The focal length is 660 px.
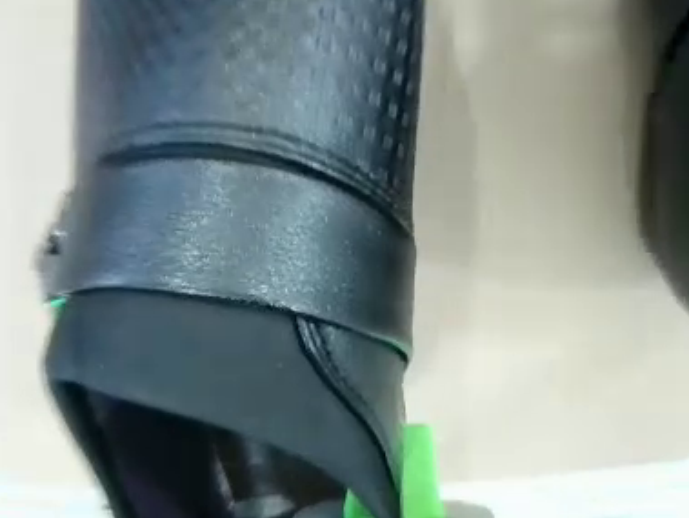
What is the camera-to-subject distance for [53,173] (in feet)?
0.832

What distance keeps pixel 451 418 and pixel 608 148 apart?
0.133 metres

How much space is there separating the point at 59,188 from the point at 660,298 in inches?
9.97

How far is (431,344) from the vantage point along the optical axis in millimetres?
268

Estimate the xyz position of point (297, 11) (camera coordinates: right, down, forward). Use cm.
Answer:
(-0.8, -3.9, 9.9)

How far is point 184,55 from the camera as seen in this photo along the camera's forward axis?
0.098 meters

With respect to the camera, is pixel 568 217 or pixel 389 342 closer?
pixel 389 342

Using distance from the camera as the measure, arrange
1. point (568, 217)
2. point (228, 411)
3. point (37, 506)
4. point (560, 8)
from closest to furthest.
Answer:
point (228, 411), point (560, 8), point (568, 217), point (37, 506)

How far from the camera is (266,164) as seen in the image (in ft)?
0.312

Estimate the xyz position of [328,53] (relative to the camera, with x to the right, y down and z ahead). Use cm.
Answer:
(-0.3, -3.2, 10.0)

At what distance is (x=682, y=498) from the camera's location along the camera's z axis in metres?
0.452

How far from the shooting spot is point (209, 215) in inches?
3.61

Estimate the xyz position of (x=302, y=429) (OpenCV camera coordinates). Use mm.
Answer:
(-6, 25, 94)

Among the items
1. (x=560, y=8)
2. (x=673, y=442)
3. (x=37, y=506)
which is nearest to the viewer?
(x=560, y=8)

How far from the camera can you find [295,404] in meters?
0.093

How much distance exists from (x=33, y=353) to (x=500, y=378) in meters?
0.215

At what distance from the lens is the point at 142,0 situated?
0.103m

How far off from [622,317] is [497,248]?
0.207 ft

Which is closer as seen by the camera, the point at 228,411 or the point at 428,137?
the point at 228,411

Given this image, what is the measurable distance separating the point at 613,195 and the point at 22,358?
27.3cm

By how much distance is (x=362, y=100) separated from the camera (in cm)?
10.3

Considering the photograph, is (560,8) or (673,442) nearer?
(560,8)

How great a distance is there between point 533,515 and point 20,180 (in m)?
0.421
